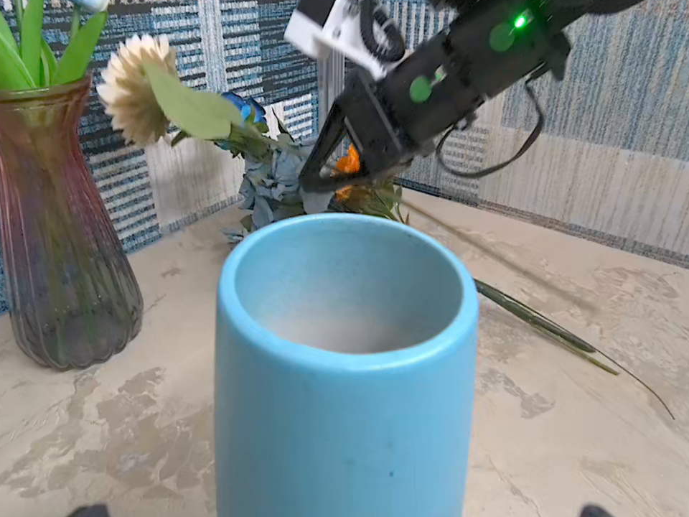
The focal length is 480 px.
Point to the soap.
The camera can't see the soap from here.
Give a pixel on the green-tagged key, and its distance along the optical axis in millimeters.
I can't find the green-tagged key in this picture.
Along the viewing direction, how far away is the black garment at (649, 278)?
No black garment in view, so I can't say.
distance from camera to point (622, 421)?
378 mm.
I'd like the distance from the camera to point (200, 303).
494 mm.
